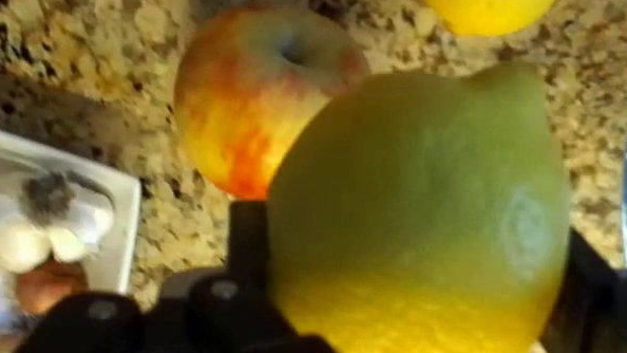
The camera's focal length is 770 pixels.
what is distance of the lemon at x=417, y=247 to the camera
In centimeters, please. The lemon at x=417, y=247 sits about 12.9cm away.
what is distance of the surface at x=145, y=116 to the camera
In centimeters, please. The surface at x=145, y=116 sits about 38.4cm away.
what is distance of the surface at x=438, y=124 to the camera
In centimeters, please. The surface at x=438, y=124 sits about 13.8cm away.
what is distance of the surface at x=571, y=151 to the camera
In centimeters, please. The surface at x=571, y=151 sits about 35.5cm away.
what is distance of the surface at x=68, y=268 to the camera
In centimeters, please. The surface at x=68, y=268 sits about 39.3cm away.
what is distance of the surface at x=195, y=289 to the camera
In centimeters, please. The surface at x=195, y=289 sits about 12.4cm away.
